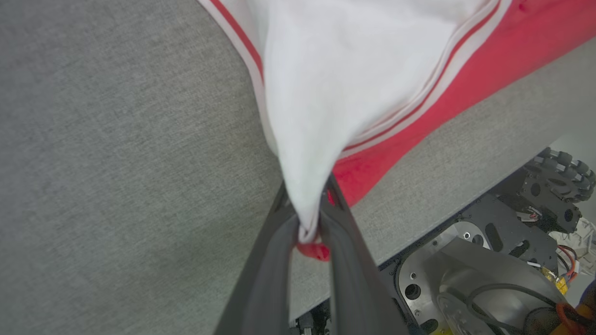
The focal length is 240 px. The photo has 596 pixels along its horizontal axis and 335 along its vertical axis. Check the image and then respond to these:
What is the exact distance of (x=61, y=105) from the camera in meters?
0.106

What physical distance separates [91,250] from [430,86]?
7.57 inches

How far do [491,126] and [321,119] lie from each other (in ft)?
0.446

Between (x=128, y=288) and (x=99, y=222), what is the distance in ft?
0.128

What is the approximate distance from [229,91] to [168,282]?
0.357 feet

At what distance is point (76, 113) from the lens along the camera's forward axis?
0.107m

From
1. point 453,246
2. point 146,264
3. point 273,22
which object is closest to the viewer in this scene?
point 273,22

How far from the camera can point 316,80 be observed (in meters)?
0.103

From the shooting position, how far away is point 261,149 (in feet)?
0.418

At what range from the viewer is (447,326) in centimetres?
39.0

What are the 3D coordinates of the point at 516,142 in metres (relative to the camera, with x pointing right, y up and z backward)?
(0.162, 0.019, -0.167)

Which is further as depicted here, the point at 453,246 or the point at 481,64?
the point at 453,246

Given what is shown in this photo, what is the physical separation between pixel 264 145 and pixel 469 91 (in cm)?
12.3

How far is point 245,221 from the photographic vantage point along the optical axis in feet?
0.434

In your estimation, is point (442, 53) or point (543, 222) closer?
point (442, 53)

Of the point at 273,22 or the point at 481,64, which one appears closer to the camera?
the point at 273,22

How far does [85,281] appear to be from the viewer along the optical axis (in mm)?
119

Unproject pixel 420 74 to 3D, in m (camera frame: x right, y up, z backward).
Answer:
(0.060, 0.045, -0.112)

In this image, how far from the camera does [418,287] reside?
1.267 feet

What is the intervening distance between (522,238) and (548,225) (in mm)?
57

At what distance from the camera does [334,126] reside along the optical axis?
10.3 cm

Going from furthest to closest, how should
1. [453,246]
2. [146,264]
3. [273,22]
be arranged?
[453,246]
[146,264]
[273,22]

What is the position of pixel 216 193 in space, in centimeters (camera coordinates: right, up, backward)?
(-4.3, -1.4, -12.6)
